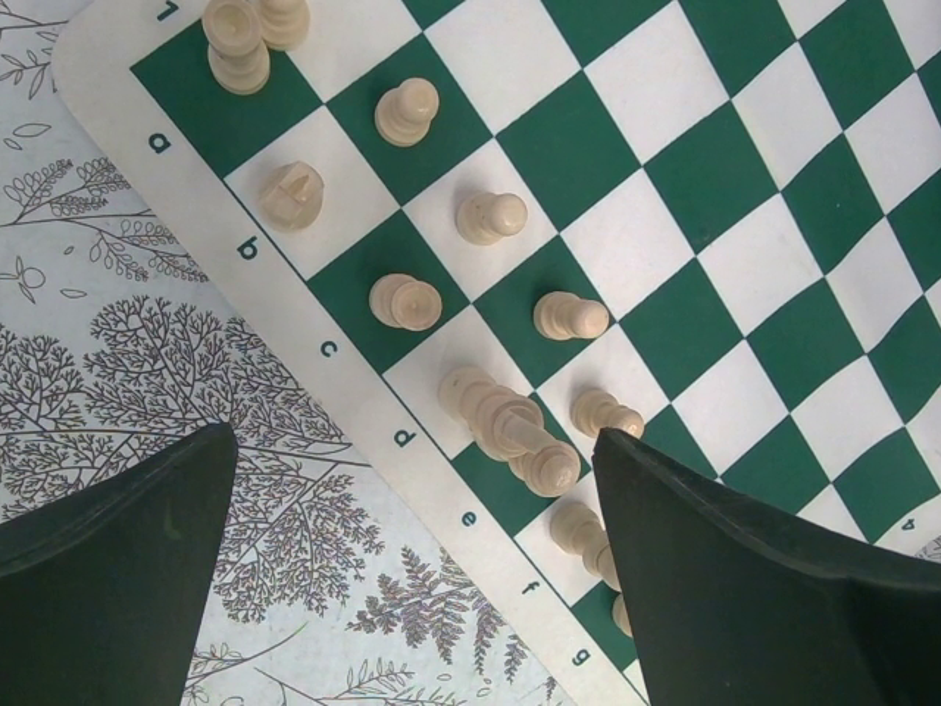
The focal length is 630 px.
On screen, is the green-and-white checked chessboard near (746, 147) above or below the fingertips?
above
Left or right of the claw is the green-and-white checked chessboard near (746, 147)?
right
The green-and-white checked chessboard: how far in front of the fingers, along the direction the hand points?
114 millimetres
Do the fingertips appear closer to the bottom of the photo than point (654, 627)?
no
